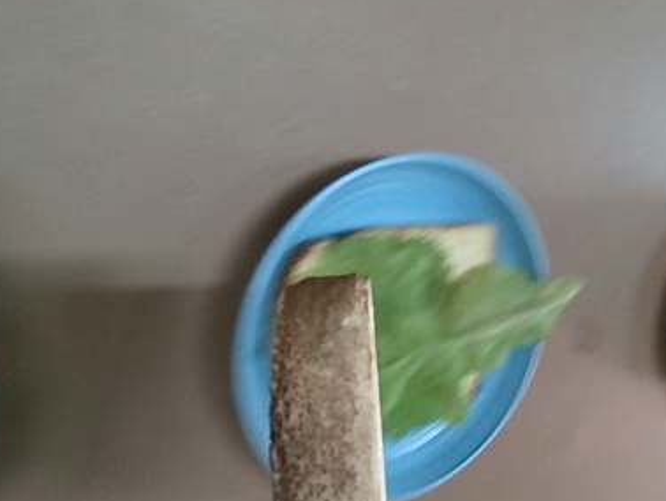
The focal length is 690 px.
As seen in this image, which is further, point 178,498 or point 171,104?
point 178,498

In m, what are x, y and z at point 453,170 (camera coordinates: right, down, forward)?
(0.065, -0.043, 0.371)

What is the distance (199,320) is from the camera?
341mm

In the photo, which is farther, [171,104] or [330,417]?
[171,104]

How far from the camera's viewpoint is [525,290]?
0.406 m

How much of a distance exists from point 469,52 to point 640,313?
0.255 meters

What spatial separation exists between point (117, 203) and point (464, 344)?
0.203 m

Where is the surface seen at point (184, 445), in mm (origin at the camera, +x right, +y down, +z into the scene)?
(-76, 100, 348)

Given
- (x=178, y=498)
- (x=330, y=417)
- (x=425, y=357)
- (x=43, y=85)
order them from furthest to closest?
(x=425, y=357)
(x=178, y=498)
(x=43, y=85)
(x=330, y=417)

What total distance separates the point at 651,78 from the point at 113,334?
383 mm

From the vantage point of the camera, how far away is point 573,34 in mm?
424

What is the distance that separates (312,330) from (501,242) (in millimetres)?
293

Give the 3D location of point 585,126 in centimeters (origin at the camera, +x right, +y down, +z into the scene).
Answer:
(16.5, -8.1, 44.3)

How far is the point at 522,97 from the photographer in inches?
16.26

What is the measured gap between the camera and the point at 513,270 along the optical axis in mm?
408

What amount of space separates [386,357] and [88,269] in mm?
154

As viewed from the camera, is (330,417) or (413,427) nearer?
(330,417)

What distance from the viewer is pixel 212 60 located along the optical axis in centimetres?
32.3

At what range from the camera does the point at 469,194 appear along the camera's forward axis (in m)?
0.388

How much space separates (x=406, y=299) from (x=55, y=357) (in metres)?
0.174

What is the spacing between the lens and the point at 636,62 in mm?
455

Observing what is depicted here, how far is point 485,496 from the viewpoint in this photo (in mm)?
462

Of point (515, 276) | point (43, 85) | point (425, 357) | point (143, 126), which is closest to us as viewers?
point (43, 85)
